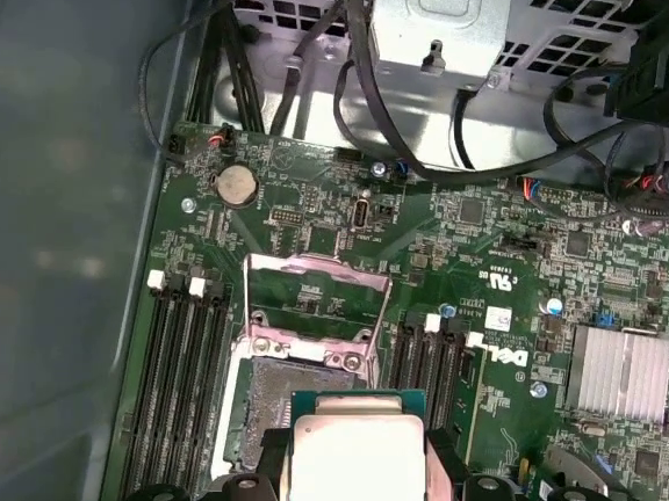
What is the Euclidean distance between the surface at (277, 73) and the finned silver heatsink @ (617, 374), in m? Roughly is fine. 0.24 meters
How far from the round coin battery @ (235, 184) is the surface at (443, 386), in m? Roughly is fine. 0.15 meters
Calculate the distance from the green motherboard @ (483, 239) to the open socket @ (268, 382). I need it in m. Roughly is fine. 0.13 meters
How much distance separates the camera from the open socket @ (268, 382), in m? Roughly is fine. 0.23 meters
